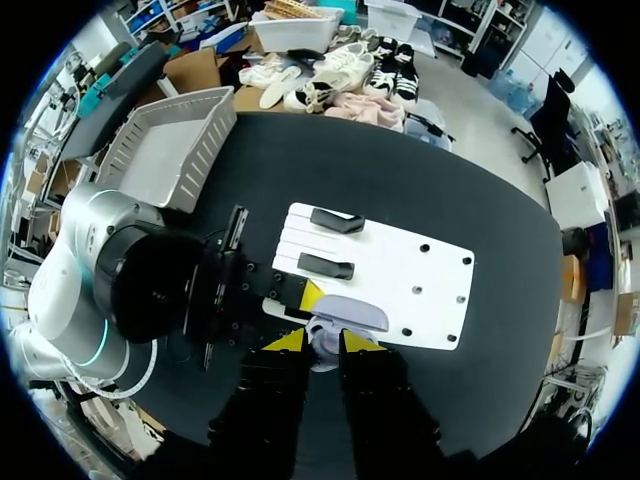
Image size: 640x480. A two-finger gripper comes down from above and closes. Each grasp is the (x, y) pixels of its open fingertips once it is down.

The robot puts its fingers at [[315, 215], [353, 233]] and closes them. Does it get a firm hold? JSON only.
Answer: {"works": false, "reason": "too_narrow"}

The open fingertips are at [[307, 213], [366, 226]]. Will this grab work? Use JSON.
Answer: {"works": true}

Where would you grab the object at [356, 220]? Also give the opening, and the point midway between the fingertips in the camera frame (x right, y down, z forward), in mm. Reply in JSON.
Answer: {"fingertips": [[332, 239], [339, 210]], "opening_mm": 42, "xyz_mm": [16, -35, 280]}

